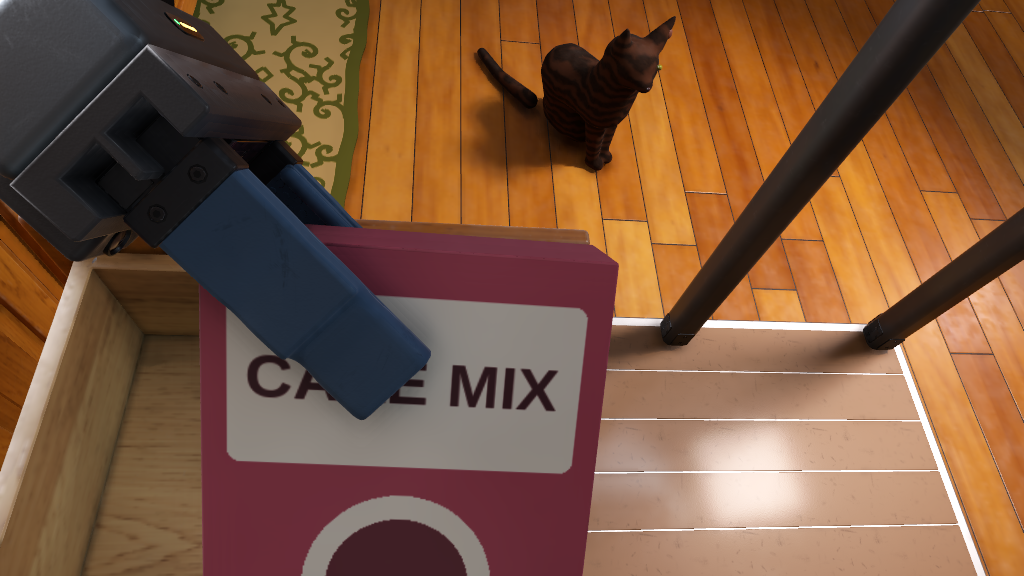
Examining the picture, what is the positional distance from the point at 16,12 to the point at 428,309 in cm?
12.2

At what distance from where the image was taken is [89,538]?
0.376m

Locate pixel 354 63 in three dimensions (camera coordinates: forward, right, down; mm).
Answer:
(1624, -392, -559)

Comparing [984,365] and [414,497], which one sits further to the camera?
[984,365]

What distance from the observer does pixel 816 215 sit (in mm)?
1593

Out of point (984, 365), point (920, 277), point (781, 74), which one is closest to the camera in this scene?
point (984, 365)

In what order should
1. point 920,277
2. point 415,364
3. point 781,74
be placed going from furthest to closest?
1. point 781,74
2. point 920,277
3. point 415,364

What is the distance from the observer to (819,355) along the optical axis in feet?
4.015

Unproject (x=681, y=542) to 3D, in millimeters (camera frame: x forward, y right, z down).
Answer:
(1016, 264, 397)

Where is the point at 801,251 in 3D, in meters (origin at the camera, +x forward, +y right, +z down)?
(1.529, 0.679, -0.086)

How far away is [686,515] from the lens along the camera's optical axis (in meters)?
1.039

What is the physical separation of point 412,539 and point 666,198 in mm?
1430

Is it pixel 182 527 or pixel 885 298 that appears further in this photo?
pixel 885 298

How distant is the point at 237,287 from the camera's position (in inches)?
6.92

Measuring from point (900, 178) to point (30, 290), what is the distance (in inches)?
73.86

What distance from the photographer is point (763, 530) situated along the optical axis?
1043mm

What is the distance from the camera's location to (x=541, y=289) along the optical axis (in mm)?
199

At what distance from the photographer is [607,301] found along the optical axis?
0.662 feet

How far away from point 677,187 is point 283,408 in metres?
1.481

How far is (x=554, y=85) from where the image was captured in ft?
4.649

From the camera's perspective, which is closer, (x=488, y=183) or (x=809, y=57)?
(x=488, y=183)

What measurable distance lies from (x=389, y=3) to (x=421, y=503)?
5.893 feet

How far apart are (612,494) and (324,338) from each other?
936 mm
